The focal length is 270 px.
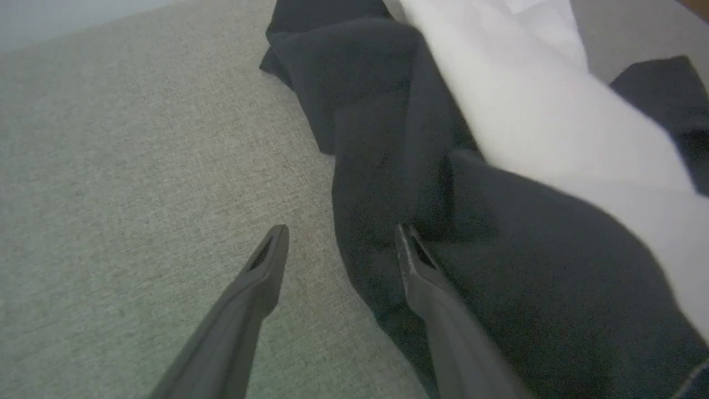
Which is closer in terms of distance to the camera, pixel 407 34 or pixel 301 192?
pixel 407 34

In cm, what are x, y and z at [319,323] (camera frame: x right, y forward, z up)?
(-1.4, 11.2, -5.4)

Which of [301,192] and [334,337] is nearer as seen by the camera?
[334,337]

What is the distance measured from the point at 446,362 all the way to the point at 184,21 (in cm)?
26.3

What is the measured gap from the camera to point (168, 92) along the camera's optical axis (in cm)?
16.3

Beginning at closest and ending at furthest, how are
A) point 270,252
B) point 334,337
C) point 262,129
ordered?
1. point 270,252
2. point 334,337
3. point 262,129

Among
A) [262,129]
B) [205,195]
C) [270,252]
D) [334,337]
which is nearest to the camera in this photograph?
[270,252]

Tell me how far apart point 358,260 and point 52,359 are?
0.123 m

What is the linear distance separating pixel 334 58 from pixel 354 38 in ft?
0.039

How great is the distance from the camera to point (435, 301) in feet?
0.231

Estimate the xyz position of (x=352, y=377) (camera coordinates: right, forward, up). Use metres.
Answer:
(0.000, 0.106, -0.072)

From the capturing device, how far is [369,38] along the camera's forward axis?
0.115 m

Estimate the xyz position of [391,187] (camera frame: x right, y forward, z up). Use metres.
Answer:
(0.016, 0.115, 0.002)

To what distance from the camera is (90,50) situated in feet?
0.588

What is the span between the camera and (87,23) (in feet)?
0.665

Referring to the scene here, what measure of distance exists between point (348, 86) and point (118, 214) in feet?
0.397

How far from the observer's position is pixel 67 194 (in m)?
0.126

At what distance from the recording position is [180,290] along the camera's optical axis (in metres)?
0.112

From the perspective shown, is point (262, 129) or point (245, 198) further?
point (262, 129)

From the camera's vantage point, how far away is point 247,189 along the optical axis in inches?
5.33

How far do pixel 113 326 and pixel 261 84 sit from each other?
14.3cm

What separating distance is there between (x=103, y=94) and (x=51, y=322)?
130 mm

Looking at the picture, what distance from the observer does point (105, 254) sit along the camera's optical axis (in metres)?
0.115
